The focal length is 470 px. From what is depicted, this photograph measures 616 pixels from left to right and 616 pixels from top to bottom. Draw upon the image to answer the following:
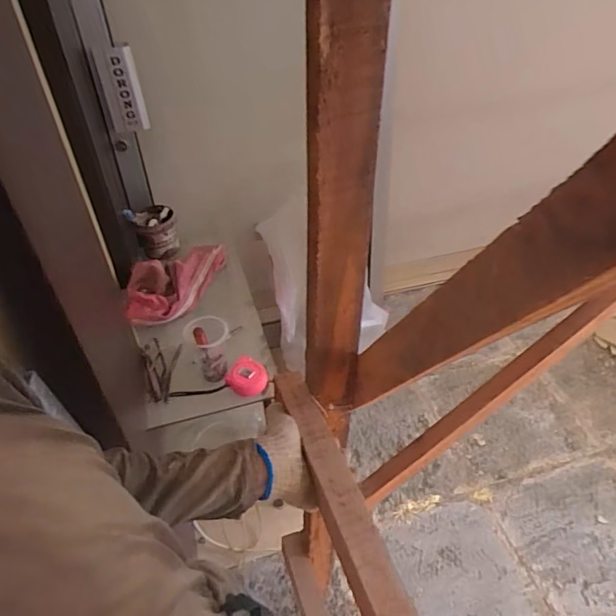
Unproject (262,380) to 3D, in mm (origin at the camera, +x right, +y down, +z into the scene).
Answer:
(-101, 161, 1057)

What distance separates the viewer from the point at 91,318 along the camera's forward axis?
1093 mm

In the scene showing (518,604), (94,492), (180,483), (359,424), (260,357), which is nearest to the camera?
(94,492)

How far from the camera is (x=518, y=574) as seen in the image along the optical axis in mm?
1368

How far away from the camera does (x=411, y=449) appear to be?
0.937m

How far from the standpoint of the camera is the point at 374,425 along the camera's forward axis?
179.6 centimetres

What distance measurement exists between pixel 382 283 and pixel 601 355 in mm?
1023

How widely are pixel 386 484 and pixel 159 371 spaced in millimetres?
577

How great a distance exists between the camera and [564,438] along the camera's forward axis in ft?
5.667

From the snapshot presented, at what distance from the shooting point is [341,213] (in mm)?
427

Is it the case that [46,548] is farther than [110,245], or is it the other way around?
[110,245]

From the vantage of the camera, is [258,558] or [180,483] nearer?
[180,483]

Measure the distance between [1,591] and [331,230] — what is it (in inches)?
13.44

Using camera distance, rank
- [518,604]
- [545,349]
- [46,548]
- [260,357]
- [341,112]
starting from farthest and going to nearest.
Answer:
[518,604] → [260,357] → [545,349] → [341,112] → [46,548]

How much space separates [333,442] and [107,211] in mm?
1063

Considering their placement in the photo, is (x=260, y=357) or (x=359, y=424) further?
(x=359, y=424)

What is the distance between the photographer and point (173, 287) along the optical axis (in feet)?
4.338

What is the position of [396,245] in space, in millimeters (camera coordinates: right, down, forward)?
(345, -243, 1854)

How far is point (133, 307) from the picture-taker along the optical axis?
49.55 inches

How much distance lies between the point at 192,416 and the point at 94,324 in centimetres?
32.3

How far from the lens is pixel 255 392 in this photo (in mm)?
1046

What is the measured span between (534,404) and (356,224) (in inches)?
65.83

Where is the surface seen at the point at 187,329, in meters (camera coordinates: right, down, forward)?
(-0.257, 0.046, 1.013)
